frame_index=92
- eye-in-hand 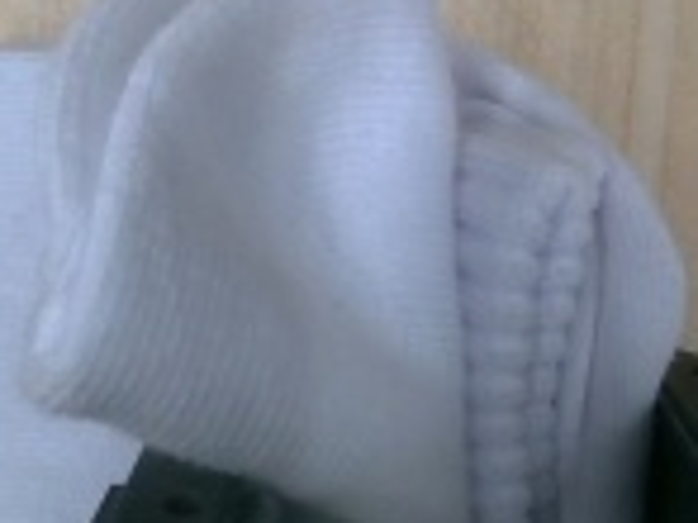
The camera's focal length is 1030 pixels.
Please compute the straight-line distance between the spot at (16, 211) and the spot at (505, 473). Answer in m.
Approx. 0.05 m.
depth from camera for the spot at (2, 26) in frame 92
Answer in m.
Approx. 0.12 m.
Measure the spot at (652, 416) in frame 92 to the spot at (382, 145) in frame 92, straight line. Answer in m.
Approx. 0.03 m.
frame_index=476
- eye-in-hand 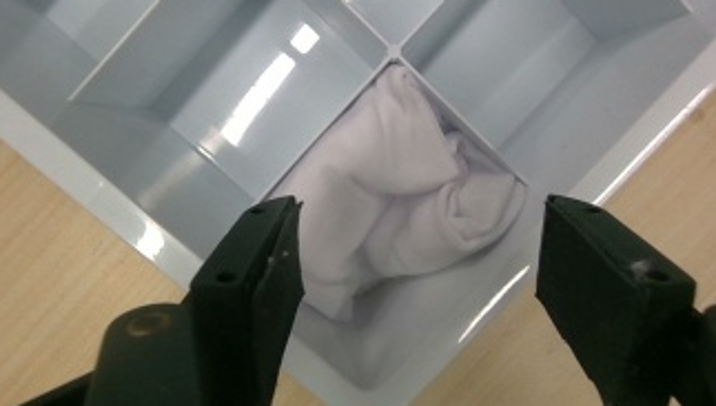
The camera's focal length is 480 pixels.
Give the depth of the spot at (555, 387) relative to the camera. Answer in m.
Approx. 0.22 m.
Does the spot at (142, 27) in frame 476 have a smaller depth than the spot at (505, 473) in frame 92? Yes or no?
No.
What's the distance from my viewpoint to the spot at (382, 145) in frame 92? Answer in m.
Approx. 0.09 m.
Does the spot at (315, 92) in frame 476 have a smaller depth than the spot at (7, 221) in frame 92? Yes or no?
No.
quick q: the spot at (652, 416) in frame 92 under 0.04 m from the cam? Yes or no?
No.
